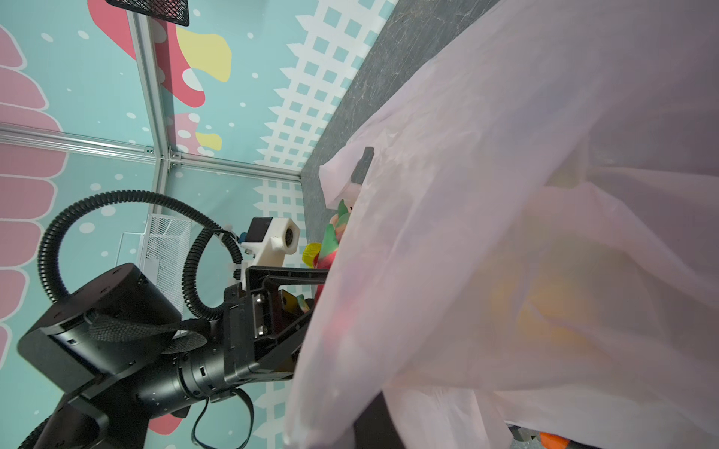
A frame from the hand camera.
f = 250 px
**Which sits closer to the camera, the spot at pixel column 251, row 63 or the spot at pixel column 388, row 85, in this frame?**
The spot at pixel column 388, row 85.

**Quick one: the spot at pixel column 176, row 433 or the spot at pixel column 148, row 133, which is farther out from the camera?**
The spot at pixel column 148, row 133.

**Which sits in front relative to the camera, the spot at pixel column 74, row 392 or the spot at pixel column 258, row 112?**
The spot at pixel column 74, row 392.

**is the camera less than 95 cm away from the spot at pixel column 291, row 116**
Yes.

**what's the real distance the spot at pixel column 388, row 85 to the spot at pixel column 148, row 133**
~67.9 cm.

